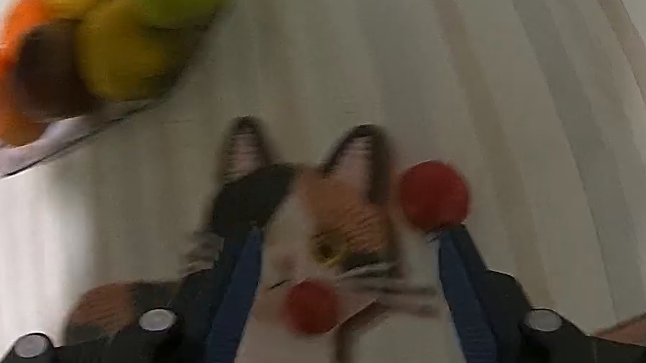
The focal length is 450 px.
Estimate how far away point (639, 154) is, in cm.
17.3
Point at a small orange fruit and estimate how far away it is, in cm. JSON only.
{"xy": [27, 12], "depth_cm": 25.4}
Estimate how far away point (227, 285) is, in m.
0.086
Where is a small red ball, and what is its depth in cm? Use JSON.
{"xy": [433, 191], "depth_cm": 17.7}
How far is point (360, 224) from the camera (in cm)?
20.3
